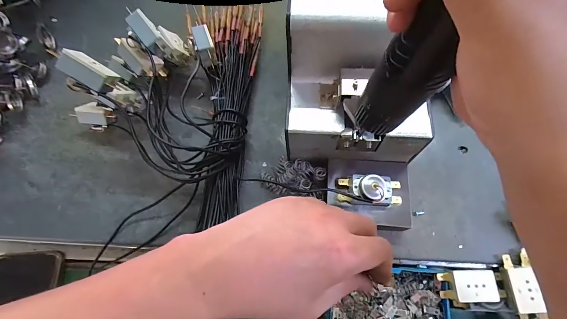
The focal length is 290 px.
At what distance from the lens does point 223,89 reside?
0.328 meters

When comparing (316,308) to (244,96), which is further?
(244,96)

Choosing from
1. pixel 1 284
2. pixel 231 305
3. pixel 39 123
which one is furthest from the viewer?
pixel 39 123

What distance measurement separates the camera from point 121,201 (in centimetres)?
31.7

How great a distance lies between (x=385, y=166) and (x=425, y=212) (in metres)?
0.065

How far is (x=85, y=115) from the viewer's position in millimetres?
332

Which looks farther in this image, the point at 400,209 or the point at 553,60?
the point at 400,209

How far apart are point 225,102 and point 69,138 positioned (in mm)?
205

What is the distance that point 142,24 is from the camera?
11.04 inches

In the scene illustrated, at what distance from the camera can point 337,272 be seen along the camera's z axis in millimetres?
172

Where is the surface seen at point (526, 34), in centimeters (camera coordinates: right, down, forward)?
(6.9, -3.5, 8.2)

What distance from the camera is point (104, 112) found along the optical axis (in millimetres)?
321

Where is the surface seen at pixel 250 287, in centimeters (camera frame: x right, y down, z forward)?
(-1.9, 7.3, 16.4)

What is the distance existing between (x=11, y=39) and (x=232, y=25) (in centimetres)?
29.2

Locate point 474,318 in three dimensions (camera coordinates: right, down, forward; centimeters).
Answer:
(19.0, 15.8, 28.7)

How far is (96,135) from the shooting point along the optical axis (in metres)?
0.357

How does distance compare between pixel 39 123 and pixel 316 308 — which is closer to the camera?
pixel 316 308

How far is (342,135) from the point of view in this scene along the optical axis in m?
0.252

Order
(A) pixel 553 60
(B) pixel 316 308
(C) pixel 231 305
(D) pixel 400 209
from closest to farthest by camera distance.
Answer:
(A) pixel 553 60
(C) pixel 231 305
(B) pixel 316 308
(D) pixel 400 209

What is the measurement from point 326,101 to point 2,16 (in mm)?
441

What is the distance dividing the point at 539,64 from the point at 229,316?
0.177 metres

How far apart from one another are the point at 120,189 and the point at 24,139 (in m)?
0.156

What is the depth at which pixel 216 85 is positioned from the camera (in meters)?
0.337
